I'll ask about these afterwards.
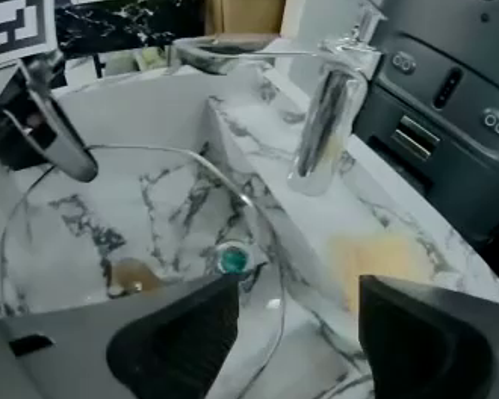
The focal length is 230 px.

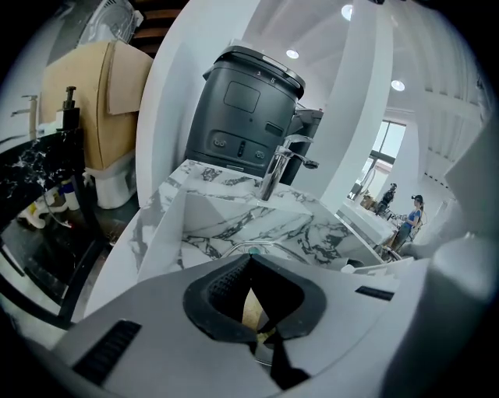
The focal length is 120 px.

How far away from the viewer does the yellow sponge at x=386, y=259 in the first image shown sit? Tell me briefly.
Approximately 18.6 centimetres.
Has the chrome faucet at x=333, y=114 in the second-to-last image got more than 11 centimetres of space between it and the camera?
yes
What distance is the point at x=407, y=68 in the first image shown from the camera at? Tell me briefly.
About 36.6 centimetres.
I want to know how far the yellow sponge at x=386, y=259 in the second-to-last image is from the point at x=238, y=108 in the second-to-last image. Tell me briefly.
Looks like 26.8 centimetres.
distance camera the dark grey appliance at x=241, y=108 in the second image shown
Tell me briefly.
50.1 centimetres, roughly.
